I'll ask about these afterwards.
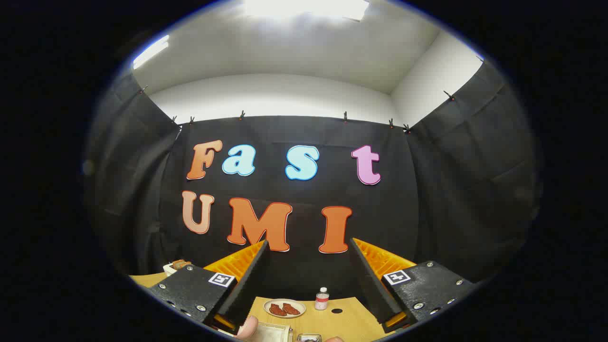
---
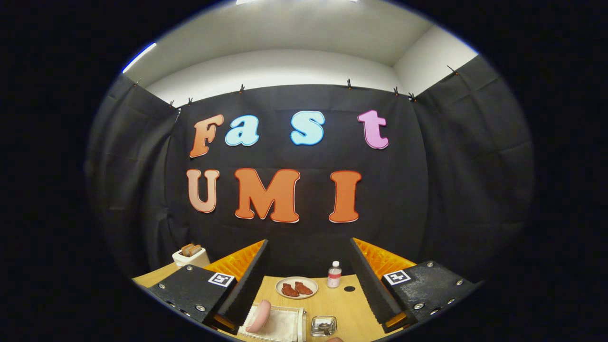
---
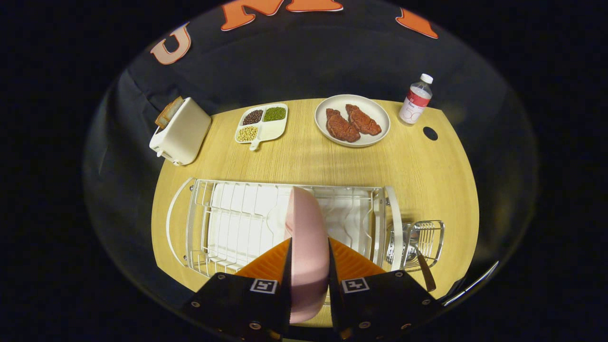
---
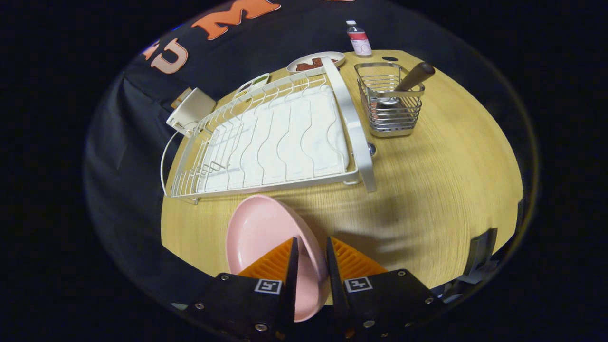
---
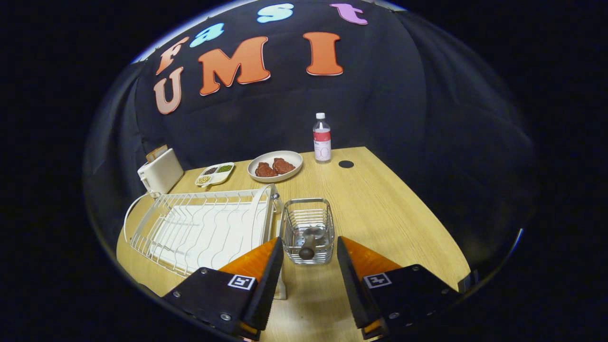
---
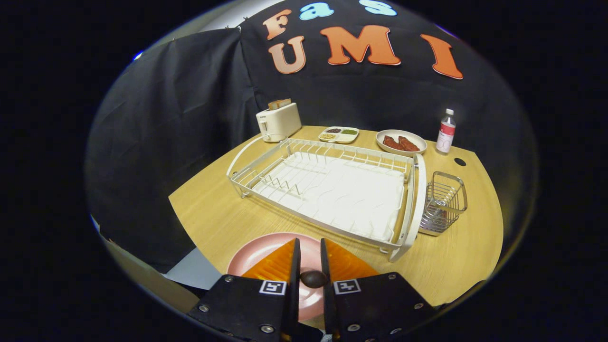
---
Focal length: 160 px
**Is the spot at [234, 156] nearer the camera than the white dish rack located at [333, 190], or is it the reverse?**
The white dish rack located at [333, 190]

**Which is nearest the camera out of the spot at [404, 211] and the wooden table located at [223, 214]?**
The spot at [404, 211]

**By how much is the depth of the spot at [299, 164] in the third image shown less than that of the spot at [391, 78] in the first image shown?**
125cm

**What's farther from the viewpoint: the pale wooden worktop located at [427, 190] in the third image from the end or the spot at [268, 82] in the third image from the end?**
The spot at [268, 82] in the third image from the end

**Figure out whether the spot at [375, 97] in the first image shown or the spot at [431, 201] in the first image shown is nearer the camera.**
The spot at [431, 201] in the first image shown

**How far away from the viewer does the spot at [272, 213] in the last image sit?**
31cm

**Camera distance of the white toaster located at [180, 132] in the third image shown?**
30cm

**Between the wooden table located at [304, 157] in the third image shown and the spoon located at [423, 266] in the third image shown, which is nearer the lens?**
The spoon

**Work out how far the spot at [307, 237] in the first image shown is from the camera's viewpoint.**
69cm

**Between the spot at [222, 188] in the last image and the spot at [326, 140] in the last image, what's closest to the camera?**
The spot at [222, 188] in the last image

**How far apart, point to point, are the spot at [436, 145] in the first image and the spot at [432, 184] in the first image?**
32cm

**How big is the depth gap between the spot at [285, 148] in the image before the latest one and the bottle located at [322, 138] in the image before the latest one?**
20cm

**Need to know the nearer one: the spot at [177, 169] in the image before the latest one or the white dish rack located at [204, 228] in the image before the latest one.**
The white dish rack located at [204, 228] in the image before the latest one

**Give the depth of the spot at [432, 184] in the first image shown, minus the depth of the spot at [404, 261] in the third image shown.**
57cm

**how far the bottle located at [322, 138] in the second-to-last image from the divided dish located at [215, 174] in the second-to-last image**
40cm

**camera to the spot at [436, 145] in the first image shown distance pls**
76cm

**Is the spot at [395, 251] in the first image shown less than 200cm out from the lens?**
Yes

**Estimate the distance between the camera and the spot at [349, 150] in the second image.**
76cm

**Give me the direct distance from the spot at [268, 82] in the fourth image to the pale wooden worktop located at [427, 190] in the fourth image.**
55cm

